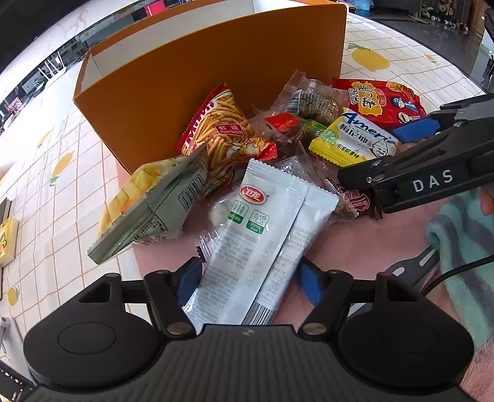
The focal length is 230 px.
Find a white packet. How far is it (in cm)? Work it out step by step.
Position in the image: (270, 198)
Endpoints: (219, 242), (271, 265)
Size in the image = √((271 - 219)² + (265 - 242)²) = 57 px
True size ≈ 3.5 cm
Distance = focal length × true size / size in the image = 230 × 3.5 / 57 = 14.1 cm
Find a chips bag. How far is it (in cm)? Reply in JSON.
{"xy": [388, 104], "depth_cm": 20.1}
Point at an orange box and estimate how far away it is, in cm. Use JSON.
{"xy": [143, 83], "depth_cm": 15.1}
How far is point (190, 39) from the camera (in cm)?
14.2
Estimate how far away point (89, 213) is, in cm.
21.5
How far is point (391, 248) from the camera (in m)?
0.16
